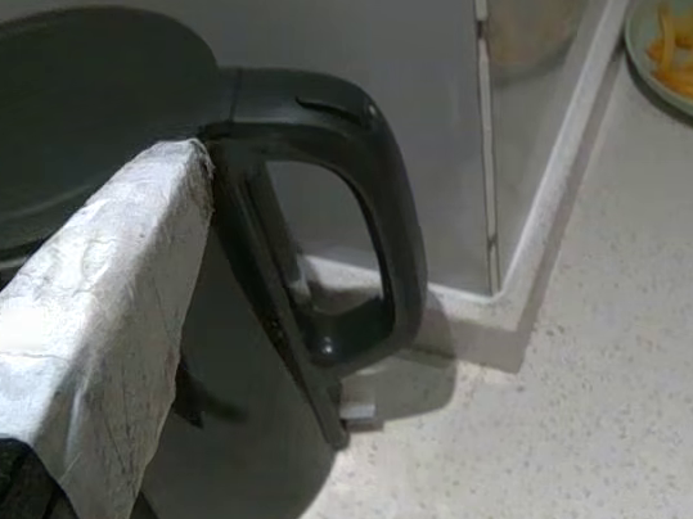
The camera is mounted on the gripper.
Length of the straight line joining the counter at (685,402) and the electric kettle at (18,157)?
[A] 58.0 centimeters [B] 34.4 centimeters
B
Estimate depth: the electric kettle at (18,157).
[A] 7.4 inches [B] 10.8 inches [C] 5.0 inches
B
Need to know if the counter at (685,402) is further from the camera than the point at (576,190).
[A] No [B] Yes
A
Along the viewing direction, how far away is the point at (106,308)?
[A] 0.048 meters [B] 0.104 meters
B
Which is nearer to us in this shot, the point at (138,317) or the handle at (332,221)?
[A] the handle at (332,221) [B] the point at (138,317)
B
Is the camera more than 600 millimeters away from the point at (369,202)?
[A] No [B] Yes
A
